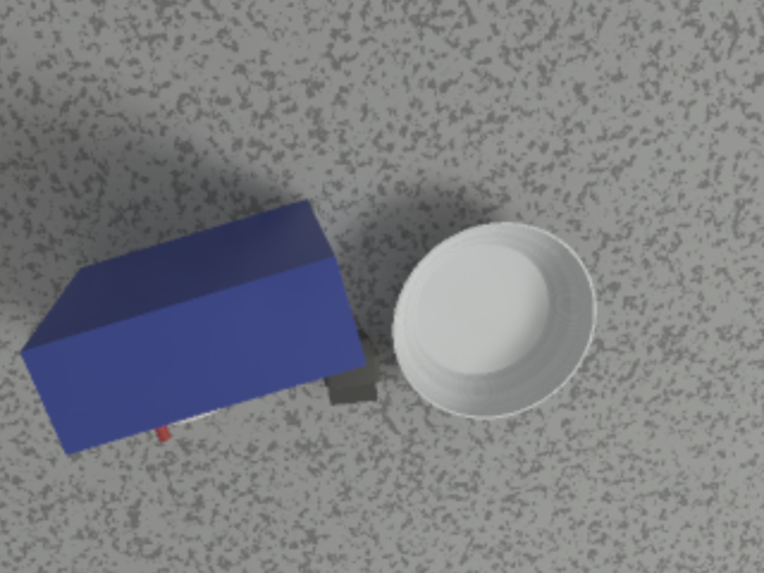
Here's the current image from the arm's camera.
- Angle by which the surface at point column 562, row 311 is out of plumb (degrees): 42
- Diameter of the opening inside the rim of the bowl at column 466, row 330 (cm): 7.8
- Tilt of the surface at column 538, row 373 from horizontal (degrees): 53
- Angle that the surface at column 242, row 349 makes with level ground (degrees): 0
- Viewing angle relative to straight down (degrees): 19
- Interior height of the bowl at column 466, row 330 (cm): 1.7
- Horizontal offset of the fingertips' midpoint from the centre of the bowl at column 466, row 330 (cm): 9.0
